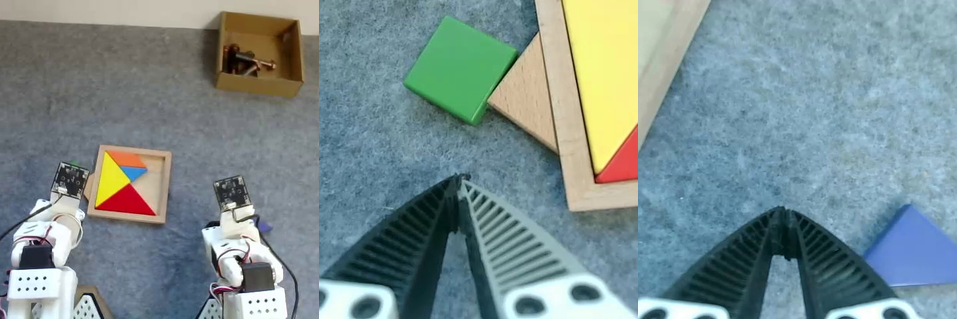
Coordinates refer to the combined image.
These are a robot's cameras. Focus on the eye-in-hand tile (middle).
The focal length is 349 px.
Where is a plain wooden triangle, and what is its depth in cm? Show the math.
Pixel: (527, 95)
Edge pixels: (488, 102), (548, 92)
Span in pixels = sqrt((548 - 488)**2 + (102 - 92)**2) = 61 px
Physical span ~ 2.4 cm
Depth = focal length * physical span / span in pixels = 349 * 2.4 / 61 = 13.7 cm
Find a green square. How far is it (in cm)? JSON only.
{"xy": [461, 68], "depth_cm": 14.5}
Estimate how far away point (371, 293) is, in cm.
7.5
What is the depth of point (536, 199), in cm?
13.9
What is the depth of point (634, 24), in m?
0.129
